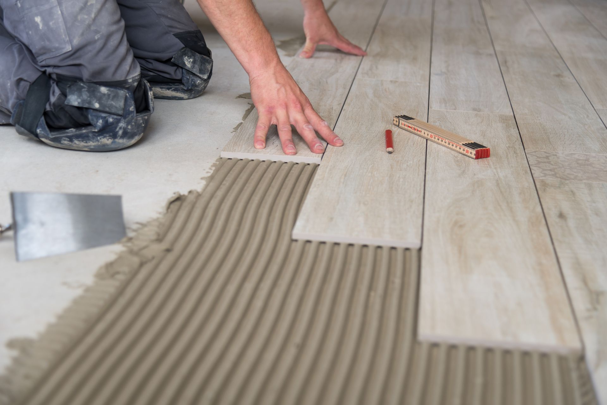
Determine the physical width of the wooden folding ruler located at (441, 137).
0.03 m
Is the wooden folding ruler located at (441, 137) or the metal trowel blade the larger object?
The wooden folding ruler
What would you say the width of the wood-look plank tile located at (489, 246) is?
0.21 m
